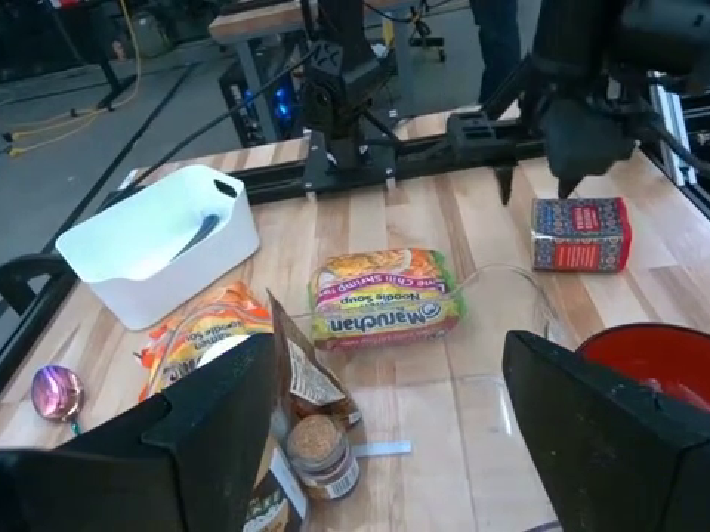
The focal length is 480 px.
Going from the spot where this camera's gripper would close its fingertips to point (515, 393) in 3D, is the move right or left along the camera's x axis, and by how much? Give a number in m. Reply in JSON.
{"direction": "right", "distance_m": 0.024}

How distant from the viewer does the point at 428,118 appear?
2.482 feet

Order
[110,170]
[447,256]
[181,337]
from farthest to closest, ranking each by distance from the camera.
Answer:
[110,170] > [447,256] > [181,337]

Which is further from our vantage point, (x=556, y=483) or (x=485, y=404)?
(x=485, y=404)

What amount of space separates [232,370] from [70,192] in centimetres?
341.5

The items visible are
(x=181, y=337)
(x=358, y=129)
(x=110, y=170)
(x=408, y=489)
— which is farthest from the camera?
(x=110, y=170)

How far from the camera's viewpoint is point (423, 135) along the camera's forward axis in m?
0.716

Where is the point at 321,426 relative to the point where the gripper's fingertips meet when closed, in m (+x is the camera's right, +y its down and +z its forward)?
(-0.031, 0.084, 0.200)

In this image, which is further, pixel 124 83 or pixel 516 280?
pixel 124 83

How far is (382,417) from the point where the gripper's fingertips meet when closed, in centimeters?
28.4

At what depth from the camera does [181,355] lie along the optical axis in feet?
1.351

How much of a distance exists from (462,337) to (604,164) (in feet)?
0.592

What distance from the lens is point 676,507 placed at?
5.8 centimetres

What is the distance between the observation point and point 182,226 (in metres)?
0.622

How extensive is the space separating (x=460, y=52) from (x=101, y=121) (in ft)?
9.422

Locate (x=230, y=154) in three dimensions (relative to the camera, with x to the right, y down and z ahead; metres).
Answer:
(-0.213, -0.190, 0.816)

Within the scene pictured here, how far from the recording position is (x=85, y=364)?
49.1 centimetres

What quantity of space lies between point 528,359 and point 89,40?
513.3 centimetres

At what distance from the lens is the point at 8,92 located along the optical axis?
4705 millimetres

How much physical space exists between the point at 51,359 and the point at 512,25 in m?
1.904

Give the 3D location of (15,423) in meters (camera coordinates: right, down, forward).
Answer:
(-0.321, 0.149, 0.446)

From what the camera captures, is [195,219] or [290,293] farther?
[195,219]

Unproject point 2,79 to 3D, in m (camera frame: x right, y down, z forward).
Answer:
(-3.298, -1.750, 4.438)

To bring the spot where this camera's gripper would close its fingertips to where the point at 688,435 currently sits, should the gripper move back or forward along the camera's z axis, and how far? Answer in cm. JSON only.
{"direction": "back", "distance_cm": 4.8}

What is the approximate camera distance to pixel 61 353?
1.675 ft

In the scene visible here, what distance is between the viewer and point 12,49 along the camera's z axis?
4.295 metres

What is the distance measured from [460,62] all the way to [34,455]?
343.1 centimetres
